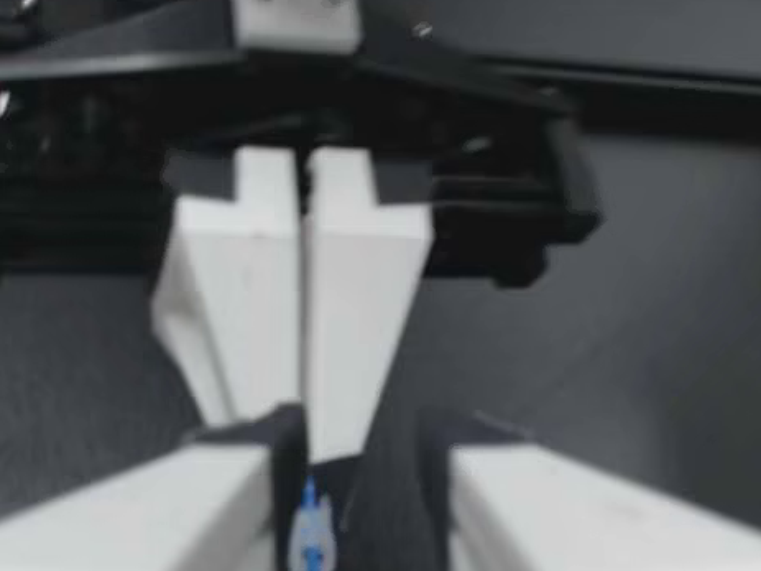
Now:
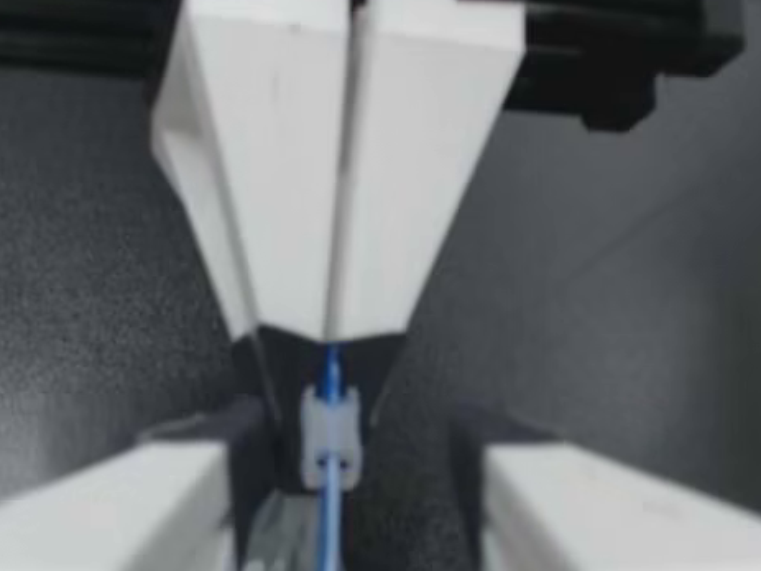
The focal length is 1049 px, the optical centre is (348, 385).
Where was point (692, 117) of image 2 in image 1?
[627, 263]
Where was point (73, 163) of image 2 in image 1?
[87, 342]
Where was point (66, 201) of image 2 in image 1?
[82, 374]
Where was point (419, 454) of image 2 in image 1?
[404, 570]
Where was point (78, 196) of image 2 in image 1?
[92, 369]
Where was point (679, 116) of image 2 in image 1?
[616, 262]
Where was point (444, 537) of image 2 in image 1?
out of view
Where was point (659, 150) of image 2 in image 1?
[600, 293]
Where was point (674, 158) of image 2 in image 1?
[614, 299]
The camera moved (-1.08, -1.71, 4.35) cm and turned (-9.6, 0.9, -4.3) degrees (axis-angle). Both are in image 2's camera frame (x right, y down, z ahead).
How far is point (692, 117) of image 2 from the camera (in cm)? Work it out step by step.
In image 1: (627, 263)
Lens distortion: small
Without the rotation = (627, 263) rotated by (9.6, -0.9, 4.3) degrees = (634, 102)
Shift in x = 634 - 692 = -58 px
Pixels from centre = 634 - 348 = 286 px
Depth = (focal length * move right - pixels from centre * move ahead) / shift = (1049 * (-1.08) - 286 * 4.35) / (-58) = (-1132.92 - 1244.1) / (-58) = -2377.02 / (-58) = 41.0 cm
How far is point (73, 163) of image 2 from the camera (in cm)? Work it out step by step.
In image 1: (87, 342)
Lens distortion: small
Without the rotation = (87, 342) rotated by (9.6, -0.9, 4.3) degrees = (74, 142)
Shift in y = 142 - 163 = -21 px
Pixels from centre = 142 - 385 = -243 px
Depth = (focal length * move down - pixels from centre * move ahead) / shift = (1049 * (-1.71) - (-243) * 4.35) / (-21) = (-1793.79 - (-1057.05)) / (-21) = -736.74 / (-21) = 35.1 cm
